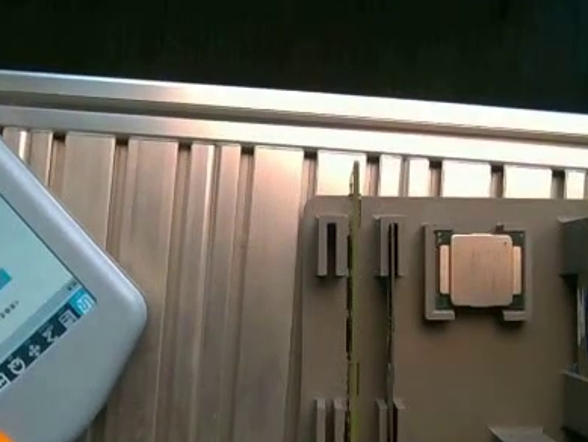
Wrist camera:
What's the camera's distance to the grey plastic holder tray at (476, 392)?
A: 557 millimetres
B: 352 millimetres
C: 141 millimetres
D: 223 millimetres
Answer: B: 352 millimetres
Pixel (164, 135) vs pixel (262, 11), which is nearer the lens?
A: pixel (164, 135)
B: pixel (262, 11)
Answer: A: pixel (164, 135)
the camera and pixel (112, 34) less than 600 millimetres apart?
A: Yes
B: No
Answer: B: No
